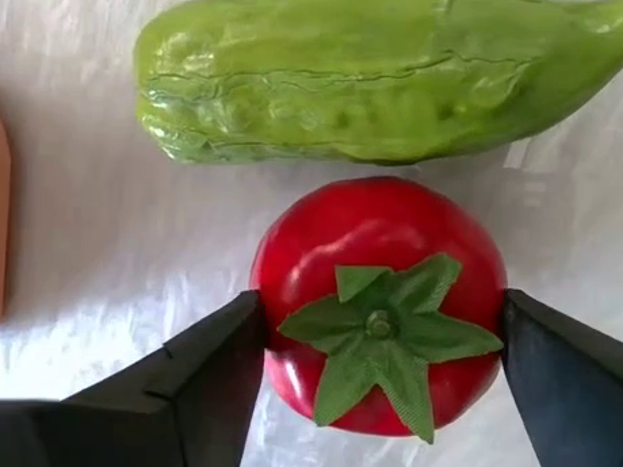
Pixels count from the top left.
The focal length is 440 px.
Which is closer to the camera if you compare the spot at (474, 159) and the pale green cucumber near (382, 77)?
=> pale green cucumber near (382, 77)
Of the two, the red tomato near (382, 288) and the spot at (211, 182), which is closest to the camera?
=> red tomato near (382, 288)
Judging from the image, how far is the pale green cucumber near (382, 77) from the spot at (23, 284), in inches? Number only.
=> 6.4
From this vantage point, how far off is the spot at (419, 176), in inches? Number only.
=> 5.3
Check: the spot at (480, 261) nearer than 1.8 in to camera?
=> Nope
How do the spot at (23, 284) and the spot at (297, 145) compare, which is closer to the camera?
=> spot at (297, 145)
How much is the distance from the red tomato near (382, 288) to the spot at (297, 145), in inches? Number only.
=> 1.4
